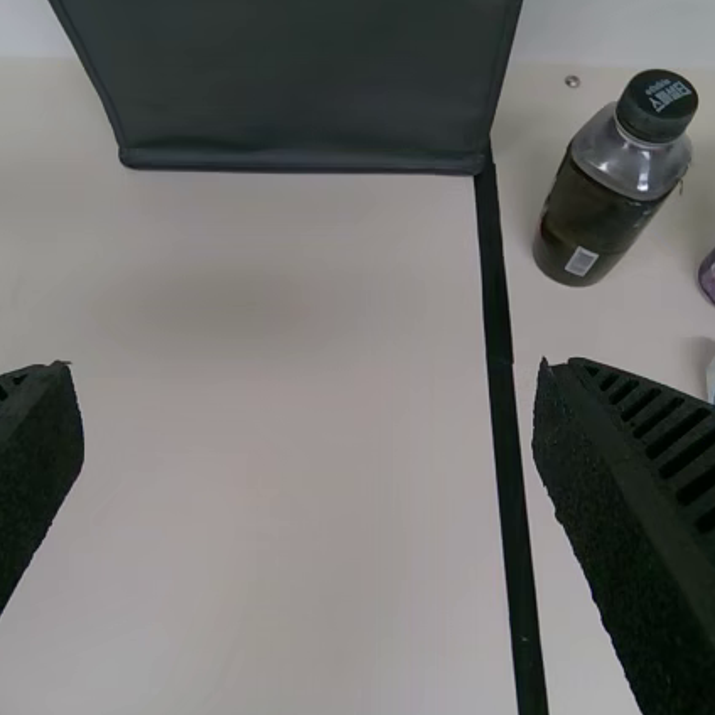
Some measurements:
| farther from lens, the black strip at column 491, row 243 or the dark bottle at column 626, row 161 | the black strip |
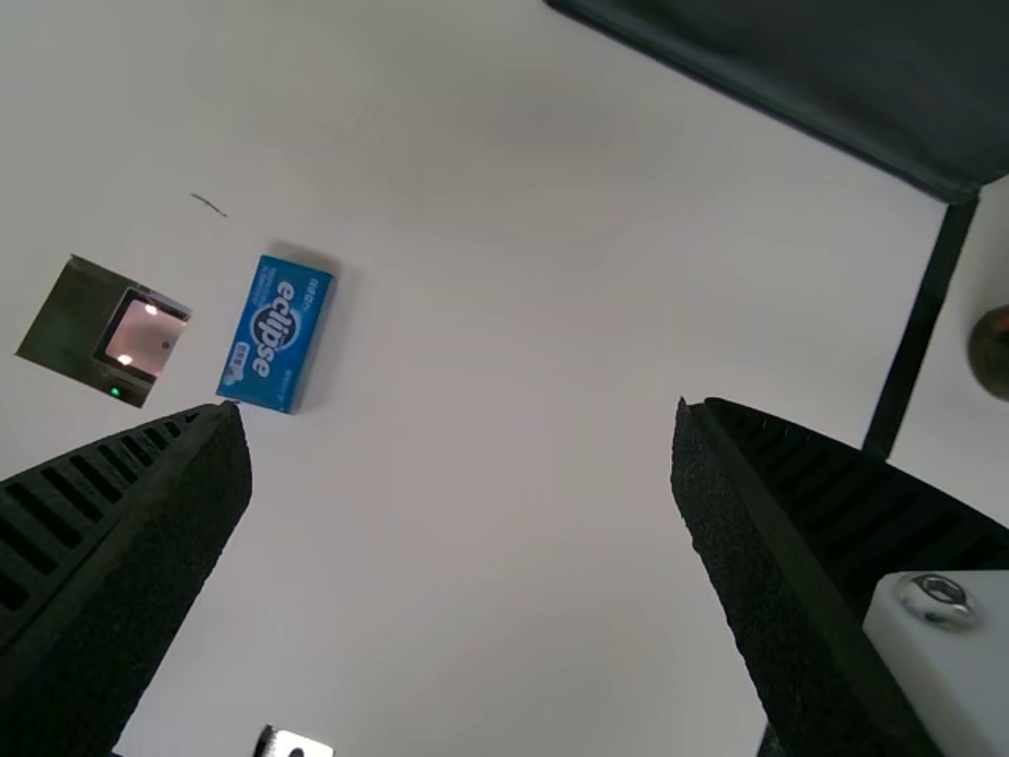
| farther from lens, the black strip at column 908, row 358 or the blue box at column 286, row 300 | the black strip |
